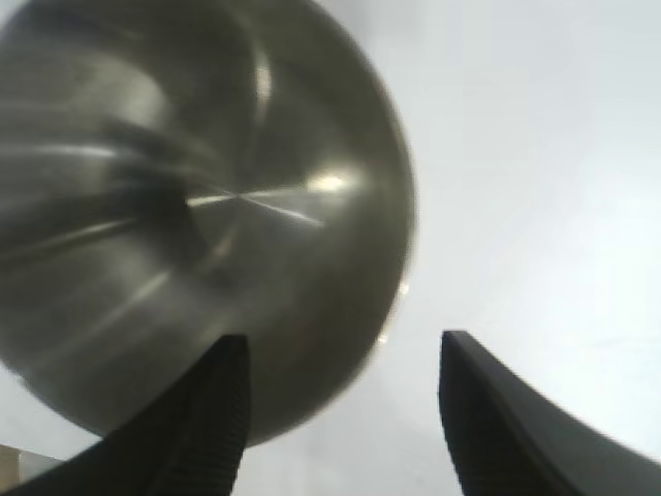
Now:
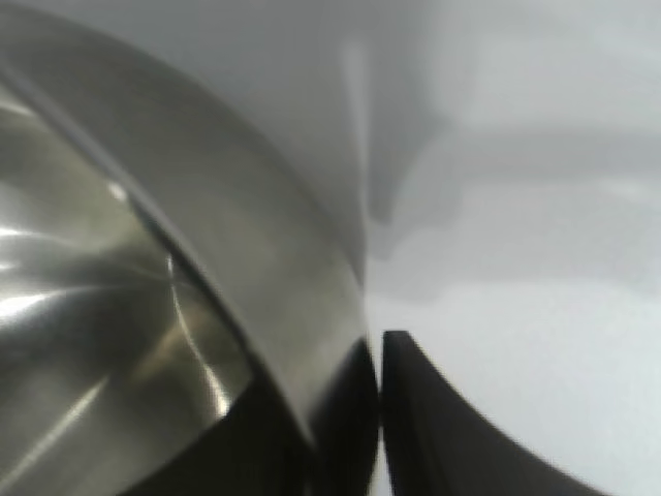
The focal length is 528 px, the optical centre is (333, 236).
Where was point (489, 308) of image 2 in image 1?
[426, 144]
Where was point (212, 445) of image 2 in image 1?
on the gripper
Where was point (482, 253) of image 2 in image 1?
[422, 115]
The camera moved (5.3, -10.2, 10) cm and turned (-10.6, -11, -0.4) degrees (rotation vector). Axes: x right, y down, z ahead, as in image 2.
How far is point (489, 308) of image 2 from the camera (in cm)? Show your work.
In image 1: (426, 144)
Lens distortion: small
Without the rotation = (426, 144) rotated by (10.6, 11, 0.4) degrees = (545, 31)
Disparity in y = 31 − 308 = -277 px
Pixels from centre = 31 − 236 = -205 px
Depth = (focal length × move down − pixels from centre × move ahead) ÷ disparity = (528 × (-10.2) − (-205) × 10) ÷ (-277) = (-5385.6 − (-2050)) ÷ (-277) = -3335.6 ÷ (-277) = 12.0 cm
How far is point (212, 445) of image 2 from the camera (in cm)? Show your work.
In image 1: it moves with the camera, so can't triangulate
Depth by eye ≈ 7.7 cm
